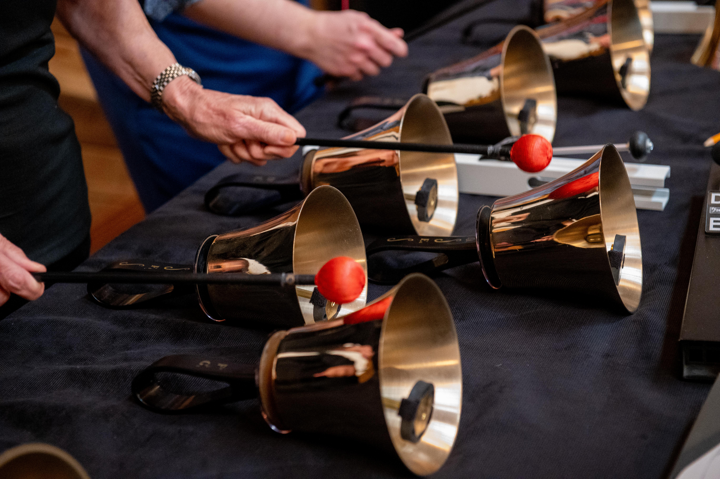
how wide would u say the red ball on stick @ <340, 280> is
A rough figure will do. Spell it out.
Answer:
three centimetres
Kindly provide the distance between the metal link wristwatch @ <168, 79> and the mallet handle @ <174, 278>. A rough figure will do. Spell it out.
Answer:
thirty-four centimetres
how far is it the handbell @ <346, 377> to the red ball on stick @ <340, 280>
A rough figure will do. Spell it out.
Answer:
seven centimetres
Of the two, the red ball on stick @ <340, 280> and the metal link wristwatch, which one is farther back?
Answer:
the metal link wristwatch
